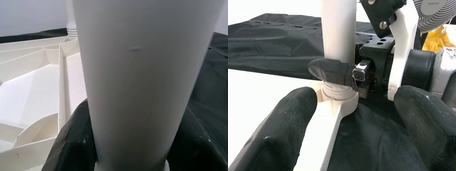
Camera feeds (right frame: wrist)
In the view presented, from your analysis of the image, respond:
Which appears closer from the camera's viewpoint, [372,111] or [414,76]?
[414,76]

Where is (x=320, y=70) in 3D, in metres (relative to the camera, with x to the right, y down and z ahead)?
(-0.022, -0.015, 0.148)

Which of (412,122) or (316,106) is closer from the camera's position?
(412,122)

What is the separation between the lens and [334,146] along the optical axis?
6.43 inches

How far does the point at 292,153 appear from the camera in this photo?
2.46 inches

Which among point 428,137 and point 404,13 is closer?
point 428,137

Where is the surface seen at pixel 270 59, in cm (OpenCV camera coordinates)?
(-12.4, -4.5, 25.3)

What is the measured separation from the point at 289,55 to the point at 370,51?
0.595ft

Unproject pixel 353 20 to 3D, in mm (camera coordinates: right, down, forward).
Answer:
(10, -59, 132)

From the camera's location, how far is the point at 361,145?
0.540ft

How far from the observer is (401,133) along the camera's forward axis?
0.173m

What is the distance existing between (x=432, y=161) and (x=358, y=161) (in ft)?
0.340

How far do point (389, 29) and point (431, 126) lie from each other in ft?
0.246

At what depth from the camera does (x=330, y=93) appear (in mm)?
171

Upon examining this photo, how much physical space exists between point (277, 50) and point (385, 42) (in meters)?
0.212

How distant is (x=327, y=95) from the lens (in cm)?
17.7

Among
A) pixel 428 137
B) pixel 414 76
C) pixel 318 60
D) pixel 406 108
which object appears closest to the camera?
pixel 428 137

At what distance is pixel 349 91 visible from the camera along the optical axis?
169 mm

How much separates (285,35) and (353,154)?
26.3 cm

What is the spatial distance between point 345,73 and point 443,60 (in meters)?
0.076

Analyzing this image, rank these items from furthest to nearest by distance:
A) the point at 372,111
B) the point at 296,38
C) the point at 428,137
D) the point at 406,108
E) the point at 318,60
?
1. the point at 296,38
2. the point at 372,111
3. the point at 318,60
4. the point at 406,108
5. the point at 428,137

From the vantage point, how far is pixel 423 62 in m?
0.113

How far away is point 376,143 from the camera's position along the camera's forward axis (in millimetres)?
166
